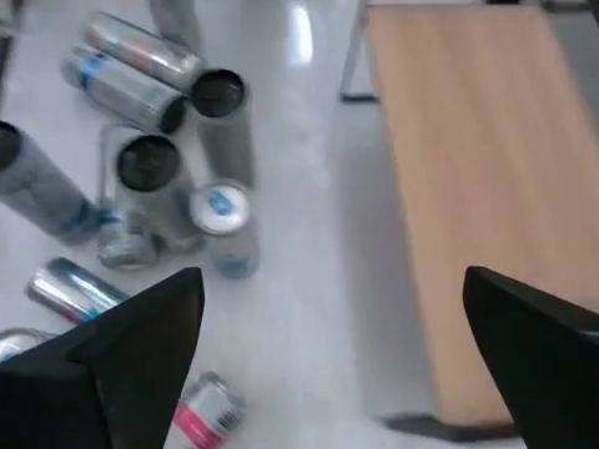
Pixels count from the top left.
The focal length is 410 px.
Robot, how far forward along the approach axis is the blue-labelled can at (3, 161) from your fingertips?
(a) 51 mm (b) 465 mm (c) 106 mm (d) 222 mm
d
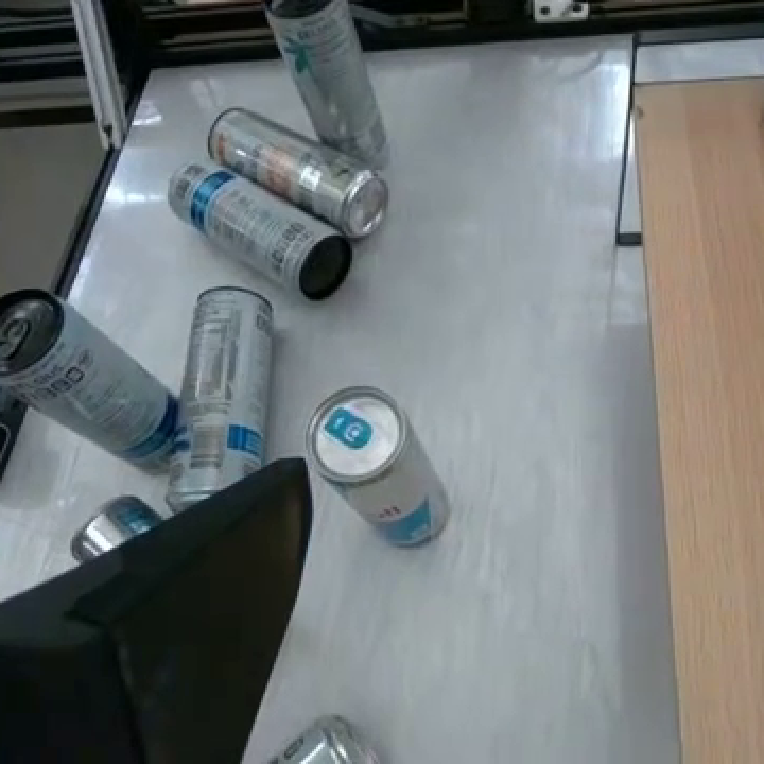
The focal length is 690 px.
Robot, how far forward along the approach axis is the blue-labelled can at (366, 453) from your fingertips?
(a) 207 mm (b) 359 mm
a
